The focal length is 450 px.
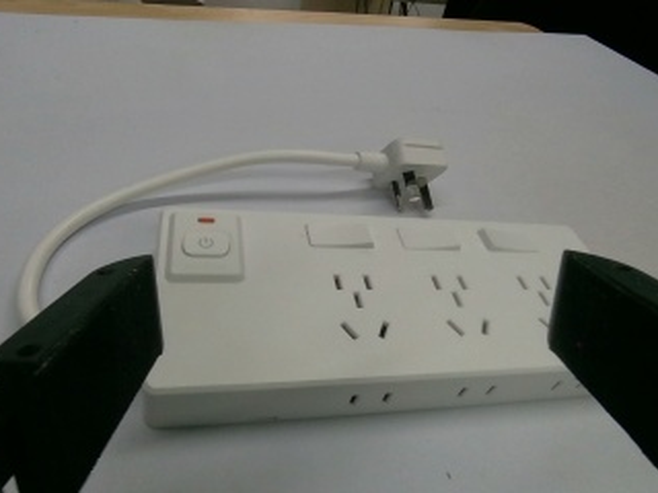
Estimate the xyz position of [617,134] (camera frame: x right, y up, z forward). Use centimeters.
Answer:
(27.0, 10.5, 42.8)

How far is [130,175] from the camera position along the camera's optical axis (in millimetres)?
236

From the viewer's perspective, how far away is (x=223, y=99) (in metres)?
0.315

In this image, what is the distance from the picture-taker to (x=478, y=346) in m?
0.174

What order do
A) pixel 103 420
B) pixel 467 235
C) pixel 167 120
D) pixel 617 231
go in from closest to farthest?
pixel 103 420
pixel 467 235
pixel 167 120
pixel 617 231

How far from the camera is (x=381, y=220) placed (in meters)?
0.214

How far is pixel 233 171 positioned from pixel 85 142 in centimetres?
8.6

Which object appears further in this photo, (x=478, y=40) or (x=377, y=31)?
(x=478, y=40)

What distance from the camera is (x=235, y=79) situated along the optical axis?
1.116 feet

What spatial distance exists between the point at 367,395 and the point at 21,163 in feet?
0.685

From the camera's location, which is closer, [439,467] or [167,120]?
[439,467]

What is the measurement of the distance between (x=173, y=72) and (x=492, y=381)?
11.69 inches

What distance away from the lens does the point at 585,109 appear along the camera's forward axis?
0.455 metres

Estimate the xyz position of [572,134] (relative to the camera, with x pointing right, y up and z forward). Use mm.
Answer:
(216, 99, 404)

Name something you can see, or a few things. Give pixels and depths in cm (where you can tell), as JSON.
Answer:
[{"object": "switch", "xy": [204, 247], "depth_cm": 17.4}, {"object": "white plug", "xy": [408, 169], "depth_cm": 25.3}, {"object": "short white cable", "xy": [132, 194]}]

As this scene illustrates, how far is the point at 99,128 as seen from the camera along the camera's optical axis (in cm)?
26.0

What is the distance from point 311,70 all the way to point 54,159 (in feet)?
0.731

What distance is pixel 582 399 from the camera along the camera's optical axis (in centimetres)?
19.9
